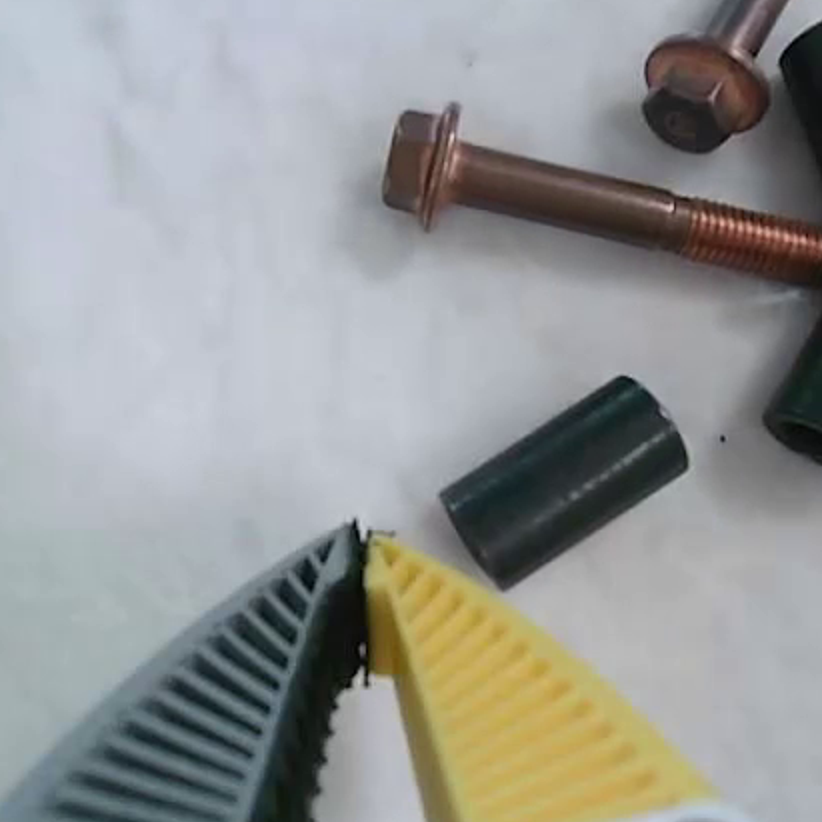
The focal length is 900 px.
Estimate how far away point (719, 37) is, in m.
0.150
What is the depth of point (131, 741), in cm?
9.0
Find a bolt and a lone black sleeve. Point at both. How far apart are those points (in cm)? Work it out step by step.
Bolt: at (587, 197), depth ≈ 14.7 cm
Lone black sleeve: at (563, 483), depth ≈ 14.1 cm
Offset in the image plane ≈ 4.6 cm
Depth offset = 14.7 - 14.1 = 0.6 cm
Total distance = √(offset in the image plane² + depth offset²) = √(4.6² + 0.6²) = 4.6 cm
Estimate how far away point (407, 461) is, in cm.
15.3
